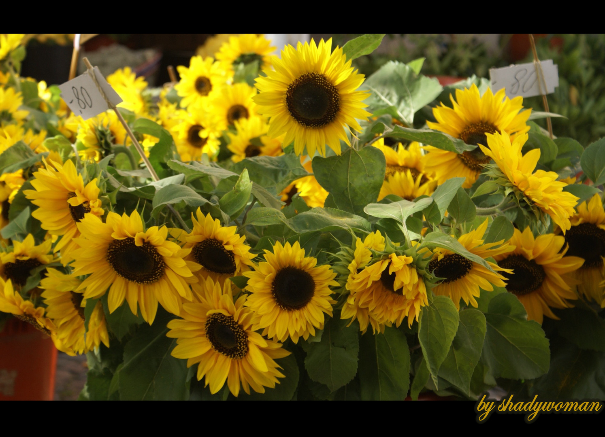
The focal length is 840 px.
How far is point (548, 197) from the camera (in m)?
0.917
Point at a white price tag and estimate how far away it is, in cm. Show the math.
Pixel: (525, 79)
Opposite edges: (491, 81), (558, 76)
Apparent span = sqrt((558 - 491)**2 + (81 - 76)**2) = 67 px
Real span ~ 9.7 cm
Depth = focal length * real span / apparent span = 840 * 9.7 / 67 = 121.6 cm
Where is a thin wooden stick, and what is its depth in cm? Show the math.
Pixel: (139, 150)
Opposite edges: (84, 57), (187, 232)
Apparent span = sqrt((187 - 84)**2 + (232 - 57)**2) = 203 px
Real span ~ 25.2 cm
Depth = focal length * real span / apparent span = 840 * 25.2 / 203 = 104.3 cm
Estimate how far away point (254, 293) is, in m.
0.912
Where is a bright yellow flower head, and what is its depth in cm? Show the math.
Pixel: (312, 96)
Opposite edges: (293, 47), (337, 153)
Apparent span = sqrt((337 - 293)**2 + (153 - 47)**2) = 115 px
Real span ~ 13.3 cm
Depth = focal length * real span / apparent span = 840 * 13.3 / 115 = 97.1 cm
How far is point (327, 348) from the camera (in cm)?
93.8
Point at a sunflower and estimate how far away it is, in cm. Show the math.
Pixel: (132, 265)
Opposite edges: (77, 238), (190, 295)
Apparent span = sqrt((190 - 77)**2 + (295 - 238)**2) = 127 px
Real span ~ 13.8 cm
Depth = focal length * real span / apparent span = 840 * 13.8 / 127 = 91.3 cm
